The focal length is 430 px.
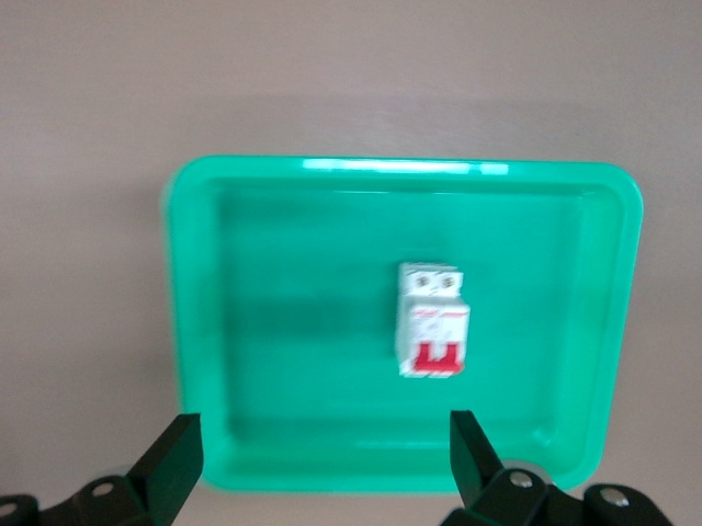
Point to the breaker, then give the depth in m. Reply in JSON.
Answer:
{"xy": [434, 323], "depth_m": 0.275}

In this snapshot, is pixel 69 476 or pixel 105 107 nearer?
pixel 105 107

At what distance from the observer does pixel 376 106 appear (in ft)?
1.00

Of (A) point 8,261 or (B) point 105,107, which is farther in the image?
(A) point 8,261

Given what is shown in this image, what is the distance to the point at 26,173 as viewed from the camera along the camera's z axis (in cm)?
31.1

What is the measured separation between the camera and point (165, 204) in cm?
31.8

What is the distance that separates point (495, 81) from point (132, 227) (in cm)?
29.0

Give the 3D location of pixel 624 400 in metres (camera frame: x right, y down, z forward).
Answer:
(0.234, 0.117, 0.363)

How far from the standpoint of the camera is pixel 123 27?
0.29 m

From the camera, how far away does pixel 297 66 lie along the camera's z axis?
298mm

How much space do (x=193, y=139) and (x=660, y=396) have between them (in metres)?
0.44

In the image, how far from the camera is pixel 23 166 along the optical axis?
1.016 feet

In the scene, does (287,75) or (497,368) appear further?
(497,368)

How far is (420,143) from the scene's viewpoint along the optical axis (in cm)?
31.2

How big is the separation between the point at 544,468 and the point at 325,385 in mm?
196

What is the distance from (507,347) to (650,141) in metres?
0.19

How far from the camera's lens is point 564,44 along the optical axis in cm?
29.8

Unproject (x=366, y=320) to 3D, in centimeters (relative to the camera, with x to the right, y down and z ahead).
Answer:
(1.1, 4.5, 34.2)
